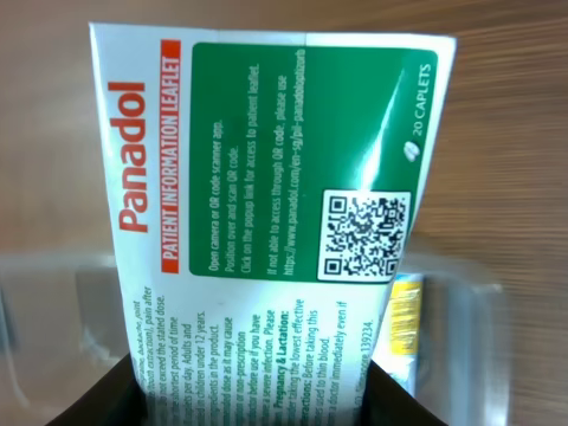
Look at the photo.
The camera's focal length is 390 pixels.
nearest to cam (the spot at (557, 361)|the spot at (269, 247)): spot at (269, 247)
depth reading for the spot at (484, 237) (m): 0.238
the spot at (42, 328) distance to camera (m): 0.338
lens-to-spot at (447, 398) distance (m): 0.258
